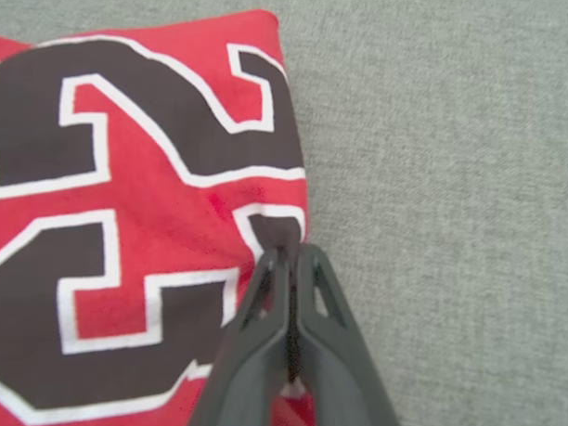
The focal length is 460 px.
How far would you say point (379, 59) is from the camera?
16.0 centimetres

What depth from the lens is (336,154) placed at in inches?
5.47

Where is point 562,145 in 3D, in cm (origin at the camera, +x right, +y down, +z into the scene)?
(8.5, -2.1, 14.0)

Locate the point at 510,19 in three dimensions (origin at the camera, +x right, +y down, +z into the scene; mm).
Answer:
(84, -72, 171)

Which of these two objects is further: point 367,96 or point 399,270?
point 367,96

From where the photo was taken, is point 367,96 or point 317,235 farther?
point 367,96

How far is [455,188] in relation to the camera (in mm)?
133

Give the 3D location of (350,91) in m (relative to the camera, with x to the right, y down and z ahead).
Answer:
(0.022, -0.040, 0.153)

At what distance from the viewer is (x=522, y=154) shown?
0.139 m

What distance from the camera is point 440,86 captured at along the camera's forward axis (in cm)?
15.3

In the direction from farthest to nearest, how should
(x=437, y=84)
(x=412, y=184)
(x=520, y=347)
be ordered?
(x=437, y=84)
(x=412, y=184)
(x=520, y=347)

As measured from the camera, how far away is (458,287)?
118mm

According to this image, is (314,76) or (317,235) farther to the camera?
(314,76)

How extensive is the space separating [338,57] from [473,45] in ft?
0.159

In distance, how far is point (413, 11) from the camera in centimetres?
17.4

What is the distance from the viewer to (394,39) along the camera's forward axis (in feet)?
0.544

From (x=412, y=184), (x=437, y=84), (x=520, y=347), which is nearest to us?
(x=520, y=347)

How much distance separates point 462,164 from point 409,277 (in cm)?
4.1

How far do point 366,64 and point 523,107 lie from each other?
5.3 centimetres

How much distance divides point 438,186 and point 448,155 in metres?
0.012

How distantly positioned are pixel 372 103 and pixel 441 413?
9.3 centimetres

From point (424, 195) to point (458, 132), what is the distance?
0.027 metres

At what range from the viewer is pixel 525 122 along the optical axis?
0.145 metres
